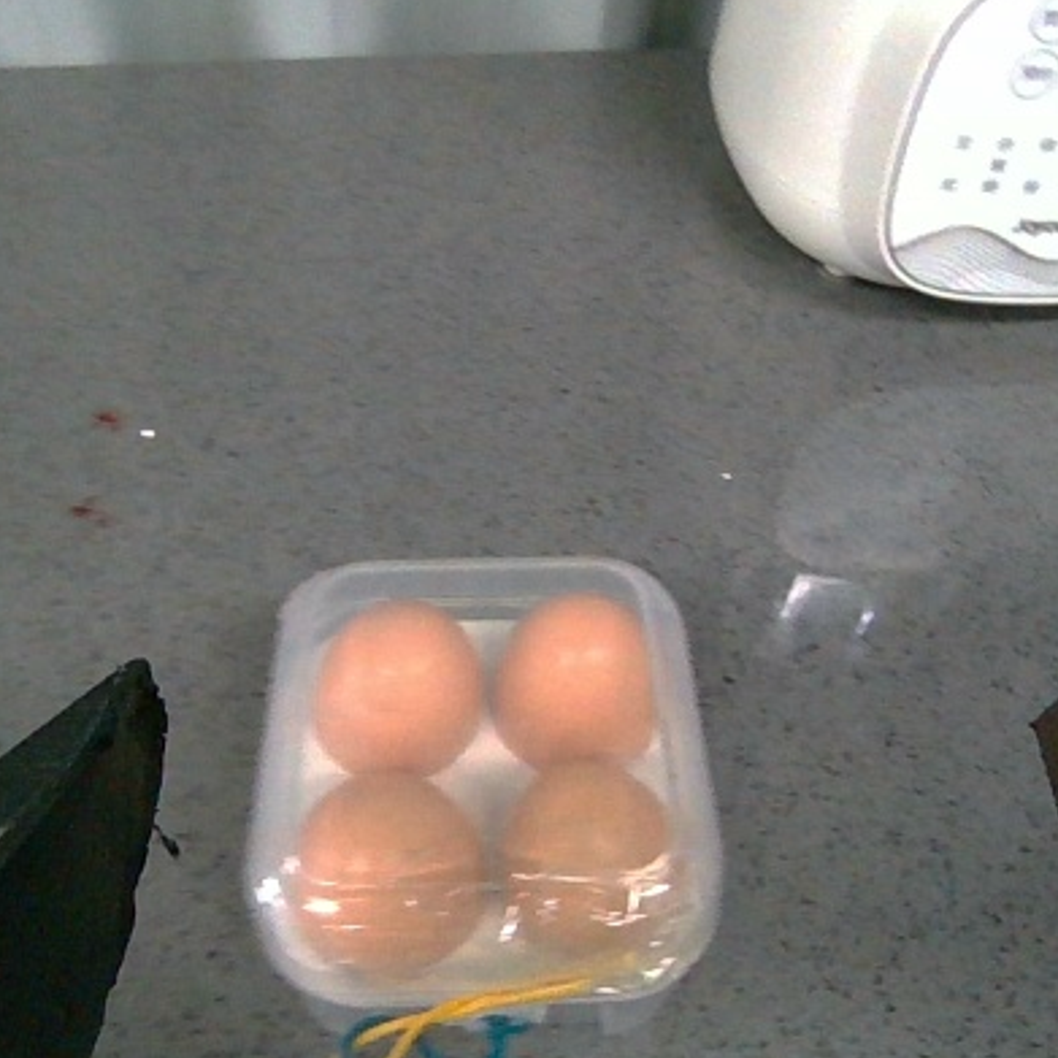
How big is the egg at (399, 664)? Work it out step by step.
True span ≈ 3.9 cm
Edges: (399, 602), (399, 769)
Span in pixels = 769 − 602 = 167 px
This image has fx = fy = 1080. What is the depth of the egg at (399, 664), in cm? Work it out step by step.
Distance = focal length × true span / span in pixels = 1080 × 3.9 / 167 = 25.2 cm
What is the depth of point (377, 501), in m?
0.357
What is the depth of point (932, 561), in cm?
34.8
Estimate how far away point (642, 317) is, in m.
0.434
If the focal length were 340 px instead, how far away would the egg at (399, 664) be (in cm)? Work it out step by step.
Distance = focal length × true span / span in pixels = 340 × 3.9 / 167 = 7.9 cm
